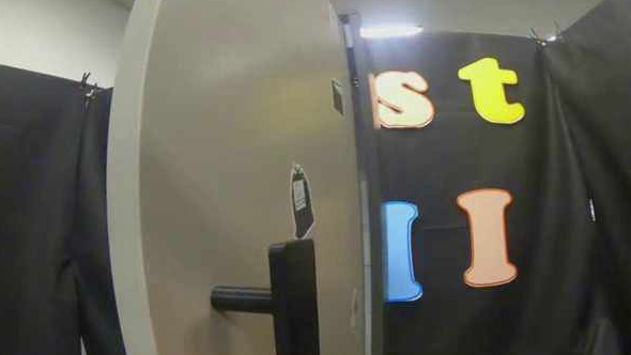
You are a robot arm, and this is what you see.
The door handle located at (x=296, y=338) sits 10.2 centimetres from the camera.
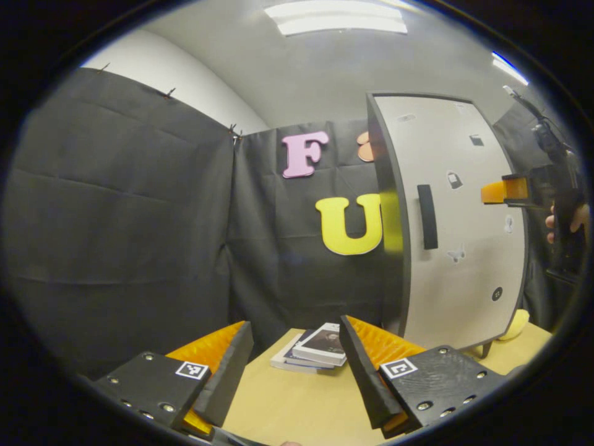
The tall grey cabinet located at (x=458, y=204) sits 35.4 centimetres from the camera.
